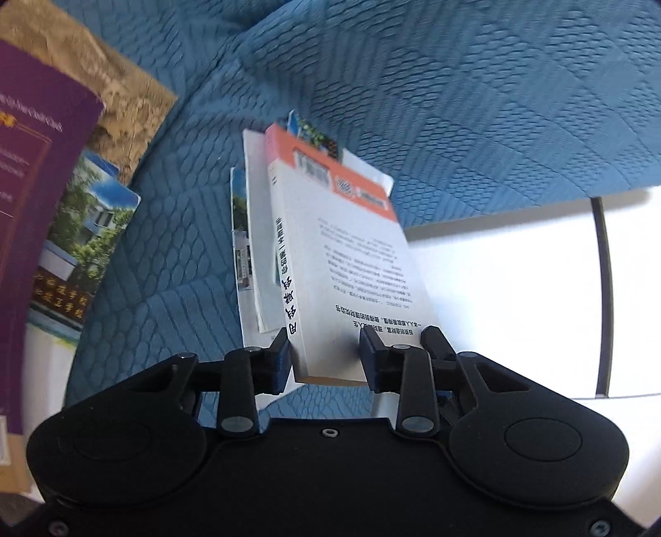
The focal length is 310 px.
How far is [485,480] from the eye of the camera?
39 millimetres

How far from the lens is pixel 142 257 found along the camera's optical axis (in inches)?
6.54

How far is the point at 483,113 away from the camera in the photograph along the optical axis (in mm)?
257

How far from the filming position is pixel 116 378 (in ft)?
0.469

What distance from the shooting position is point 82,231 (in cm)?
12.4

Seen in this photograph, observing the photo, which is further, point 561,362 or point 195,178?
point 561,362

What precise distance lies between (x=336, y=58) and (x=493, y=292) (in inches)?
16.34

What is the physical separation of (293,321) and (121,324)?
10.7 centimetres

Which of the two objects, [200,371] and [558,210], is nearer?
[200,371]

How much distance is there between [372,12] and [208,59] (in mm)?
135

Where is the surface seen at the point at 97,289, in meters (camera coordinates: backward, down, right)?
(-0.132, 0.015, -0.124)

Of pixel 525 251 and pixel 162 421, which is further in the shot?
pixel 525 251

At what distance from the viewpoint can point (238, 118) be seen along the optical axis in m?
0.231

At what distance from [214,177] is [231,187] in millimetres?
16

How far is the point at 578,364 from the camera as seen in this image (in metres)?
0.330

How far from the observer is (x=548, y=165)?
0.294 metres

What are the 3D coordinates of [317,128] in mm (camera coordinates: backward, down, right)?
(-310, -143, -12)

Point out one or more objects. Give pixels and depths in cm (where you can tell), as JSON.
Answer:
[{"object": "tan-covered book", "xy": [123, 94], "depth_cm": 14.1}, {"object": "dark cable", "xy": [605, 289]}, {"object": "purple book", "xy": [37, 185]}, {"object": "photo brochure", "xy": [82, 231], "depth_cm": 12.4}, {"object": "blue quilted cover", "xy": [455, 103], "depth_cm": 25.4}, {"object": "paperback book", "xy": [359, 264]}]
